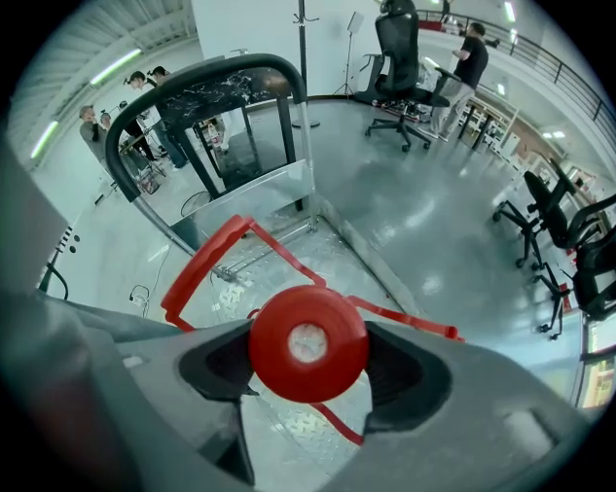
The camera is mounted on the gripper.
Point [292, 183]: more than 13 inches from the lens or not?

Yes.

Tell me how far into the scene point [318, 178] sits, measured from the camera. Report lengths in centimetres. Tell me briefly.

The distance from the camera to point [318, 178] is 77.8 centimetres.

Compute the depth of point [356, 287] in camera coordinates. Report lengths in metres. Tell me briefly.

Point [356, 287] sits 0.572 metres from the camera.

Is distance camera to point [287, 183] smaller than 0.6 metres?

Yes.

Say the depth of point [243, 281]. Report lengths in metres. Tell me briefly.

The camera sees point [243, 281] at a depth of 0.600 metres.

